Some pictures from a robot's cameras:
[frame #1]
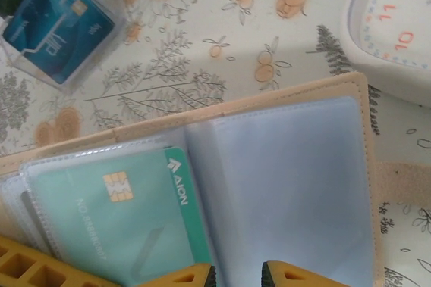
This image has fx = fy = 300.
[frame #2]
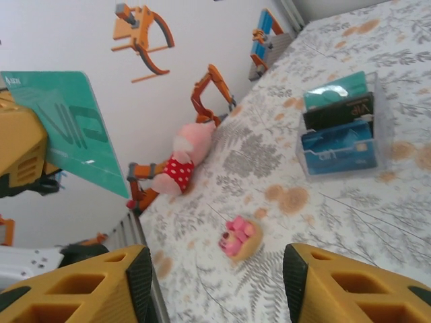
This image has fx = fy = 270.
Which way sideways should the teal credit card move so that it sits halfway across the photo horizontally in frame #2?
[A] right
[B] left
B
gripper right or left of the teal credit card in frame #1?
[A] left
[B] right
B
